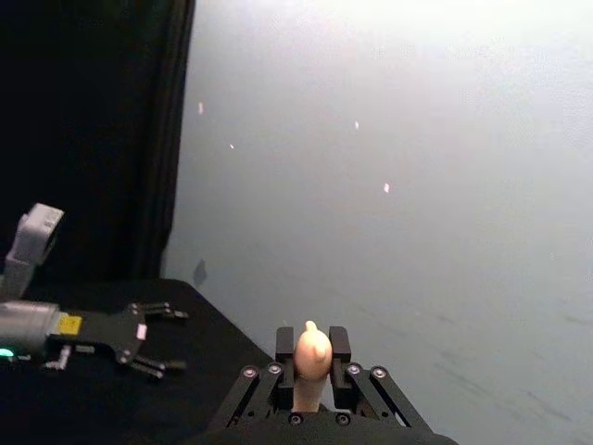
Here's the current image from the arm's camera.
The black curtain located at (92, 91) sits 0.881 m from the camera.
